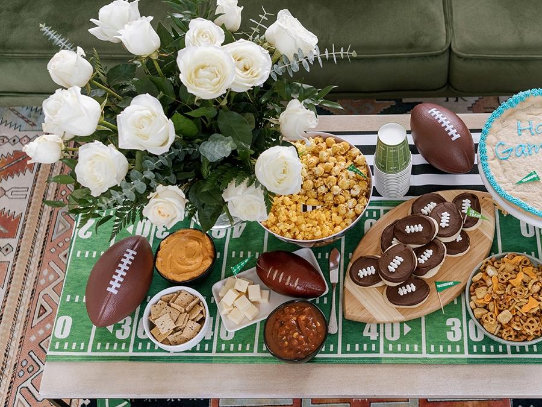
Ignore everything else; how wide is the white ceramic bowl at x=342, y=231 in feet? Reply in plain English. Roughly 0.7 ft.
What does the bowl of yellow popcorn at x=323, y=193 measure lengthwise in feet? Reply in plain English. About 0.7 ft, I think.
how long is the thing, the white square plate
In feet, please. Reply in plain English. Around 0.7 ft, longest side.
